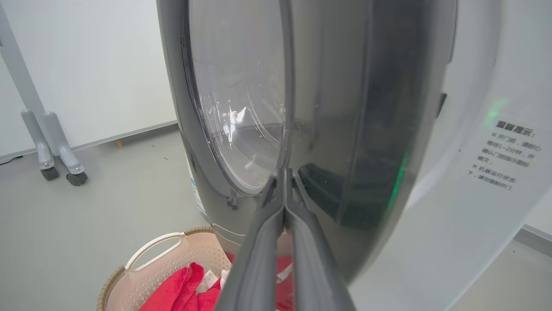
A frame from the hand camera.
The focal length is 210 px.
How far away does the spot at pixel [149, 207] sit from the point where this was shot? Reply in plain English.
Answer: From the lens, the spot at pixel [149, 207] is about 70 cm away.
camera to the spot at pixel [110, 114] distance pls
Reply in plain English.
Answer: Looking through the camera, the spot at pixel [110, 114] is about 87 cm away.
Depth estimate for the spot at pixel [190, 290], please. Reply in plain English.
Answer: From the viewpoint of this photo, the spot at pixel [190, 290] is 40 cm away.
